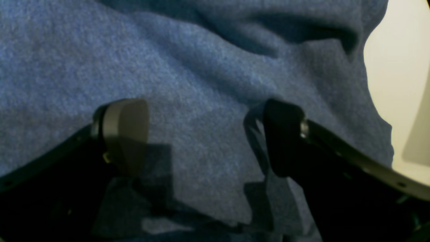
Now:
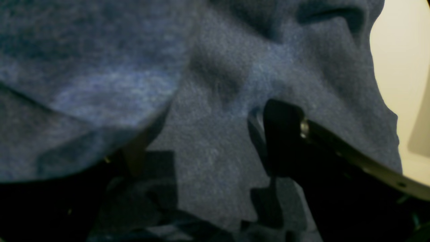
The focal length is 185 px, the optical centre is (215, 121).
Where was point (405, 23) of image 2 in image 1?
[399, 37]
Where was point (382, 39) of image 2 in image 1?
[375, 53]
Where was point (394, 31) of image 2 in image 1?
[388, 45]
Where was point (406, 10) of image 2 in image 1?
[400, 24]
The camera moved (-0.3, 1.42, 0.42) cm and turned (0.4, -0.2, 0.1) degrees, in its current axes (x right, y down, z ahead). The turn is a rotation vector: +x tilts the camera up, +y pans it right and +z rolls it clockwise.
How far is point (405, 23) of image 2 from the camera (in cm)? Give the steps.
Same point in image 1: (399, 37)
Lens distortion: too large to triangulate
Depth ~ 18.8 cm
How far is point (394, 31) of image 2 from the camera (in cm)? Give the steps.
Same point in image 1: (388, 45)
Lens distortion: too large to triangulate
Depth ~ 18.6 cm
